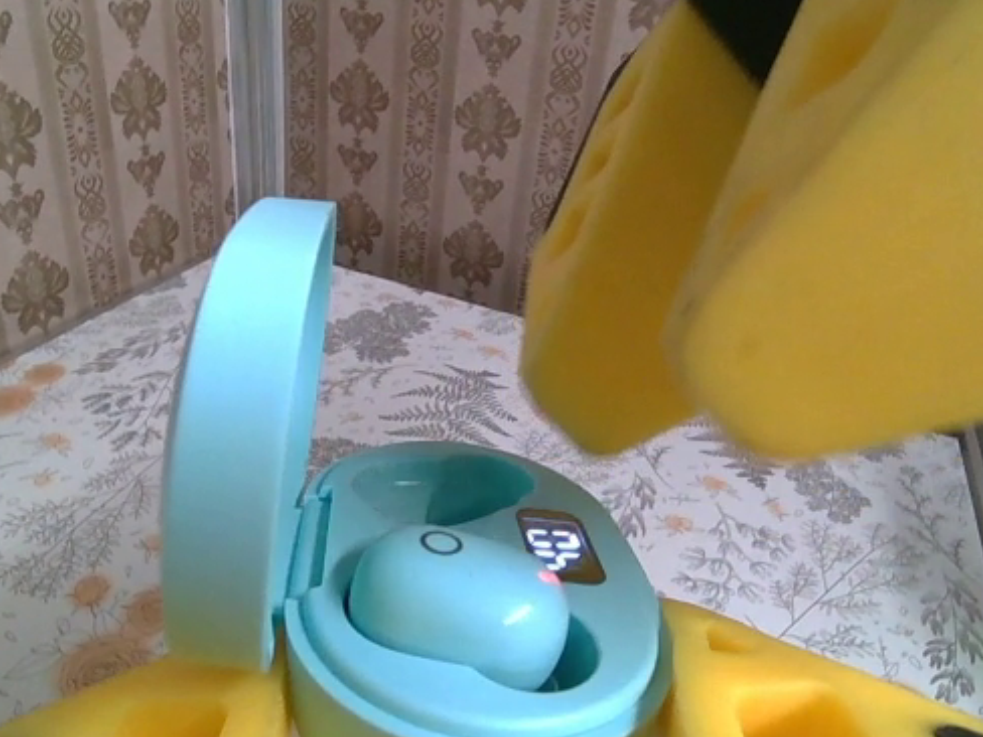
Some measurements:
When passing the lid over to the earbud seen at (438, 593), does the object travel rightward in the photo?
yes
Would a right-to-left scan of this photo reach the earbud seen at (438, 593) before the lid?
yes
